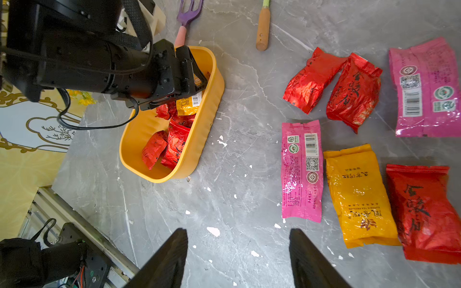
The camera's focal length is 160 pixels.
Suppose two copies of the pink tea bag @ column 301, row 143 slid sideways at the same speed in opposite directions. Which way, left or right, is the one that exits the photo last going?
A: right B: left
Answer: B
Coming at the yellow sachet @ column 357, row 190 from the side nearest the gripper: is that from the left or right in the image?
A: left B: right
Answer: A
